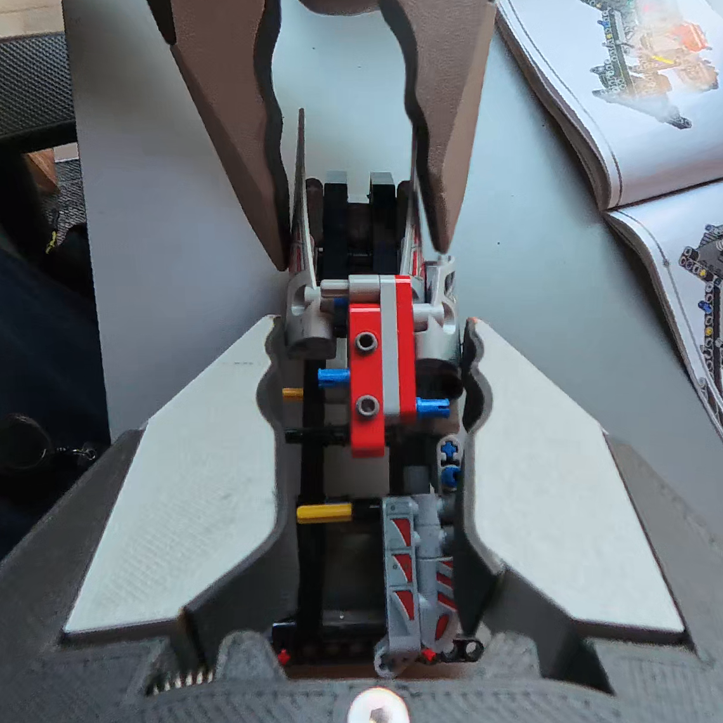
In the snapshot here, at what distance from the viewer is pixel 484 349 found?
0.117 m

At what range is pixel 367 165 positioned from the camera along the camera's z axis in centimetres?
25.8

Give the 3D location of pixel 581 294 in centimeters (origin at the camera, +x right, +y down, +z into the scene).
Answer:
(10.4, -3.1, 23.7)

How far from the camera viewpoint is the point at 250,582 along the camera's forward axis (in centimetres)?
6.8

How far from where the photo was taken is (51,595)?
66 millimetres

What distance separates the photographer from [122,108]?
26.6 centimetres

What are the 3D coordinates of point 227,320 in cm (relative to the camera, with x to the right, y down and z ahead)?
(-5.9, -1.8, 22.9)

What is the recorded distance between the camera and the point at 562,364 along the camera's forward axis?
0.225 m

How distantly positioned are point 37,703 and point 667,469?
22.6 centimetres

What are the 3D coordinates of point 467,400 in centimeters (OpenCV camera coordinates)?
(2.4, 0.9, 11.3)

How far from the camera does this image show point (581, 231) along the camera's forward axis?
249 mm

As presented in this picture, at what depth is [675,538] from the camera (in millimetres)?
72

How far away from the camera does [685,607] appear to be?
6.3cm

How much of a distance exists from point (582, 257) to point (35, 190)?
17.75 inches
